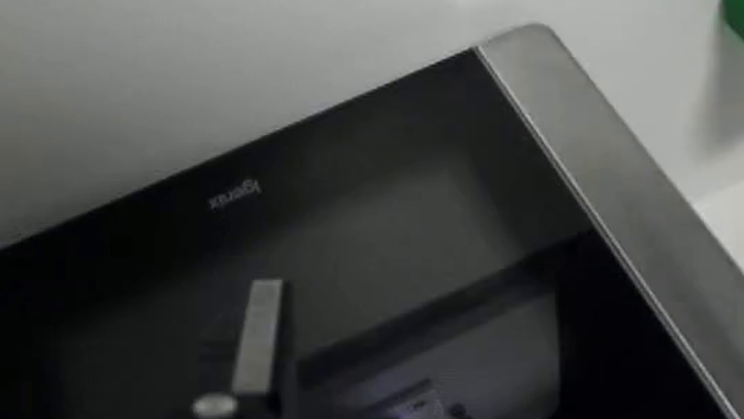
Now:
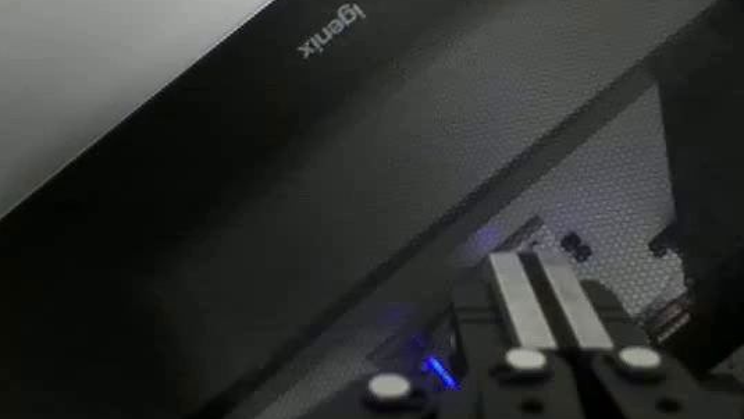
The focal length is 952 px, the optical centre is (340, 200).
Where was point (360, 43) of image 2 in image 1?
[248, 210]
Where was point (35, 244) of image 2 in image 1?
out of view
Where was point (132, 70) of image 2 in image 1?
[89, 185]
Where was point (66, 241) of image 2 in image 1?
[4, 293]
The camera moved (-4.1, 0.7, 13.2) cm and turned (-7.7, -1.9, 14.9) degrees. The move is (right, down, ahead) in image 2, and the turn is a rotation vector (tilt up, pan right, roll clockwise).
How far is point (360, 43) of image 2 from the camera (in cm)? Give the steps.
Same point in image 1: (248, 210)
Lens distortion: small
With the camera's turn undone = (248, 210) rotated by (7.7, 1.9, -14.9) degrees = (268, 102)
Shift in x = 268 - 360 = -92 px
Pixels from centre = 268 - 340 = -72 px
Depth = (focal length * move right - pixels from centre * move ahead) / shift = (952 * (-4.1) - (-72) * 13.2) / (-92) = (-3903.2 - (-950.4)) / (-92) = -2952.8 / (-92) = 32.1 cm
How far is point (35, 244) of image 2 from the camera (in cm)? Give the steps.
Same point in image 1: out of view, so can't triangulate
Depth by eye ≈ 34.3 cm
